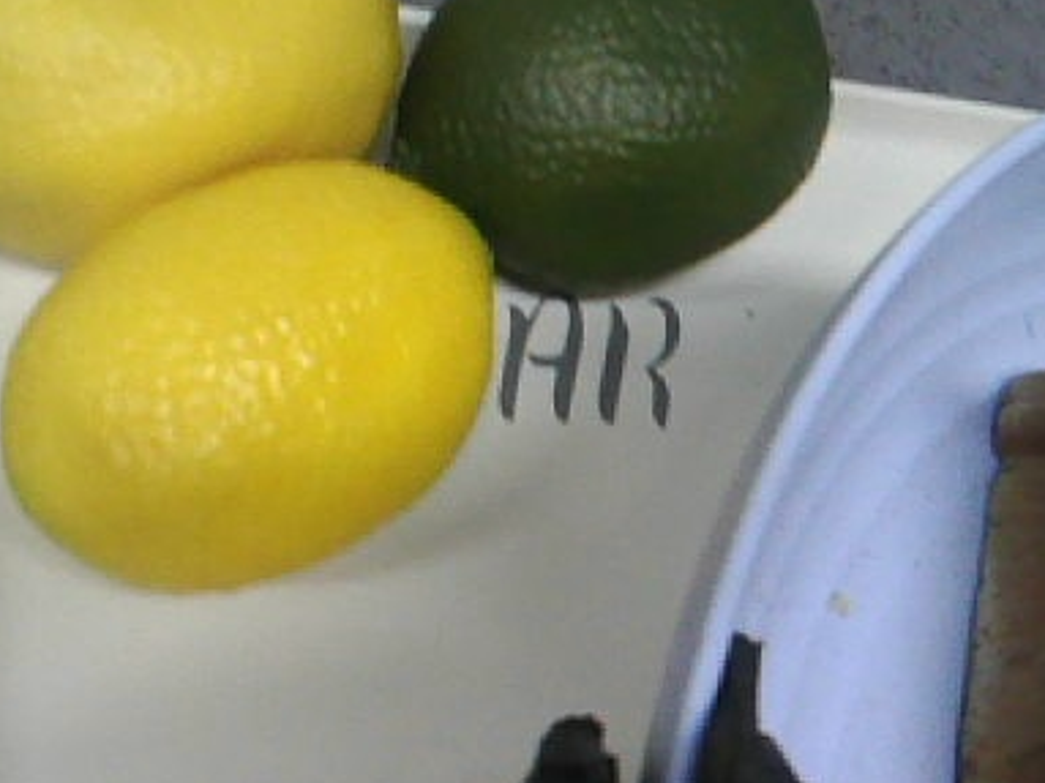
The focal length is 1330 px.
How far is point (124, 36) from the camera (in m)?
0.20
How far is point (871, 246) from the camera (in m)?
0.32
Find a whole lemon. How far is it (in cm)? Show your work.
Position in the image: (246, 380)
Edge pixels: (16, 493), (487, 258)
Size in the image = √((487 − 16)² + (493 − 258)²) = 526 px
Physical size ≈ 8.0 cm
Depth = focal length × physical size ÷ size in the image = 1330 × 8.0 ÷ 526 = 20.2 cm
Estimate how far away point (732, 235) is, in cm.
25.5
